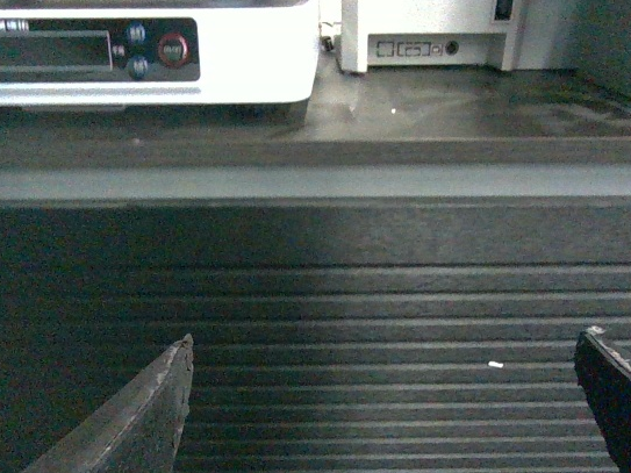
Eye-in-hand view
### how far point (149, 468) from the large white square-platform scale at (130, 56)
Somewhere around 10.3 in.

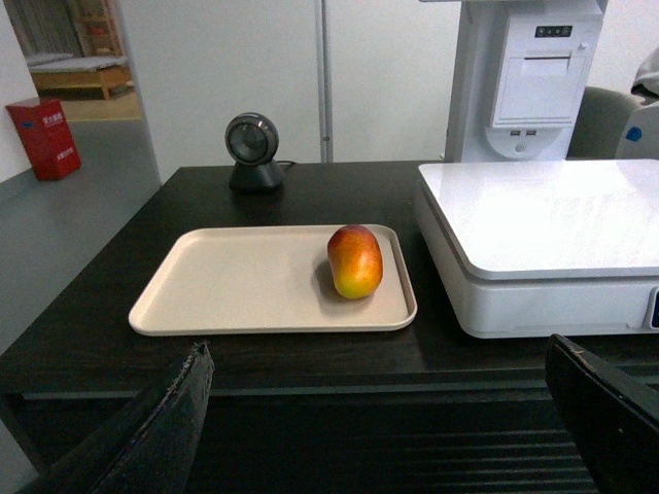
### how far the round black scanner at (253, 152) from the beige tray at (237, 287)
Somewhere around 12.6 in.

